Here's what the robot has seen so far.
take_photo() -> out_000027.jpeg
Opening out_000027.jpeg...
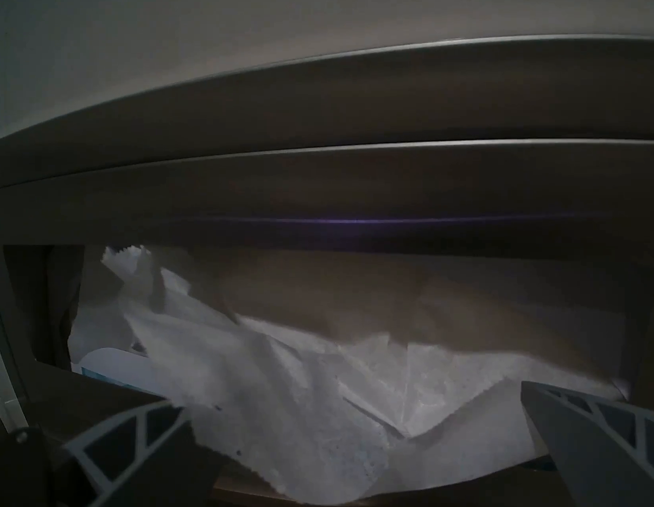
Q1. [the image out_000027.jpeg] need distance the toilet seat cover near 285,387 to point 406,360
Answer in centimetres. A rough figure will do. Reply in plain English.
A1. It comes to 5cm.

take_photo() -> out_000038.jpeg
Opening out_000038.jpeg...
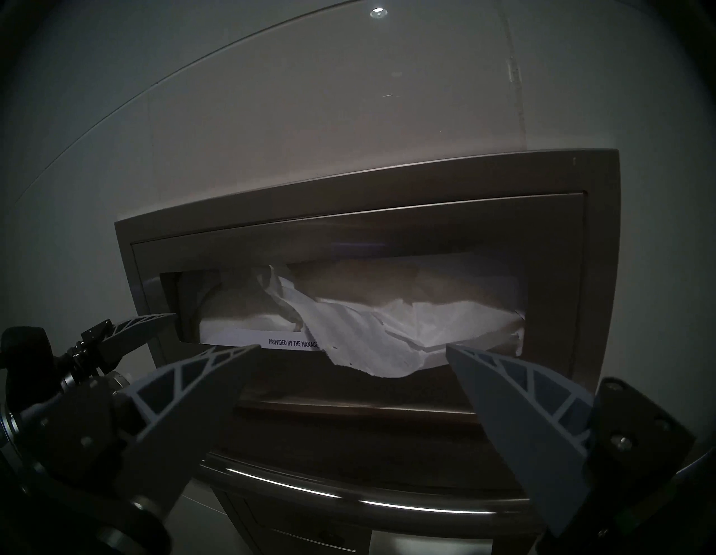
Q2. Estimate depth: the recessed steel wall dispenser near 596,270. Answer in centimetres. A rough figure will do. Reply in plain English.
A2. About 15cm from the camera.

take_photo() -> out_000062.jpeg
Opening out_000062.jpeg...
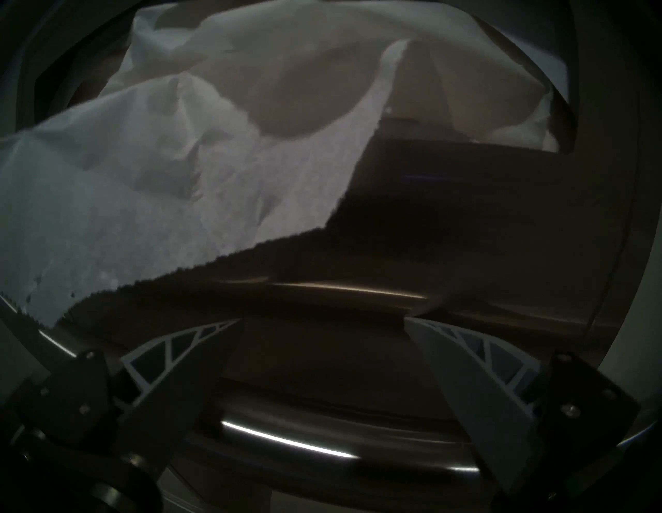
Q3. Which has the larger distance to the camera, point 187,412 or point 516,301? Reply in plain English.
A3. Point 516,301 is the more distant one.

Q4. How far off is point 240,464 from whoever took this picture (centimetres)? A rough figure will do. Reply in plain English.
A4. Its depth is about 8cm.

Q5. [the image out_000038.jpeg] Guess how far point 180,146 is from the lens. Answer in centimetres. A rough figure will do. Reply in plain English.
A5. 22cm, roughly.

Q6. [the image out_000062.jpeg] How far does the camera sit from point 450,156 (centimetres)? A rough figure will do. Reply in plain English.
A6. Its depth is about 9cm.

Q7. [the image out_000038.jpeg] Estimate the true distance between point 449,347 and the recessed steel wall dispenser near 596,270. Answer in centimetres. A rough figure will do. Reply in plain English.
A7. They're about 13cm apart.

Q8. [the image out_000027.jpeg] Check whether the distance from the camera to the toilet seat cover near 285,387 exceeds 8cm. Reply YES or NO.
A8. YES

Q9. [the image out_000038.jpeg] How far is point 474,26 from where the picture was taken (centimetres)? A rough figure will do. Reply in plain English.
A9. Somewhere near 14cm.

